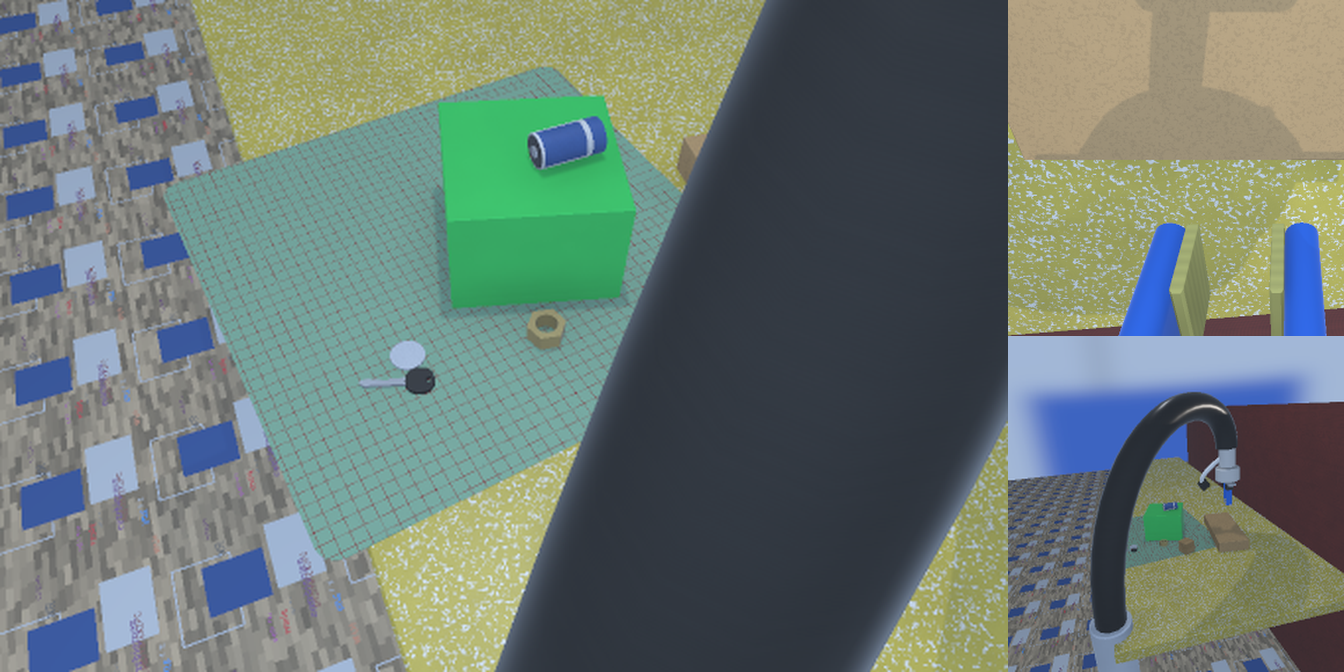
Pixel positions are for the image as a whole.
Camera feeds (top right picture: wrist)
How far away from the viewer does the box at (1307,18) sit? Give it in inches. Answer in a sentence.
The box at (1307,18) has a depth from the camera of 5.6 inches.
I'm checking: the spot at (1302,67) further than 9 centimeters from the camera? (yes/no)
yes
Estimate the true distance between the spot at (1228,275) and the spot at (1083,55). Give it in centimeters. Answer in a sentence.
The Euclidean distance from the spot at (1228,275) to the spot at (1083,55) measures 17.1 centimeters.
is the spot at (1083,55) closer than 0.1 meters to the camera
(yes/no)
no
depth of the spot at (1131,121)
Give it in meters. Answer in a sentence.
Looking through the camera, the spot at (1131,121) is about 0.181 meters away.
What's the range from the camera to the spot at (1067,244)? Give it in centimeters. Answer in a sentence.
The distance between the lens and the spot at (1067,244) is 28.7 centimeters.
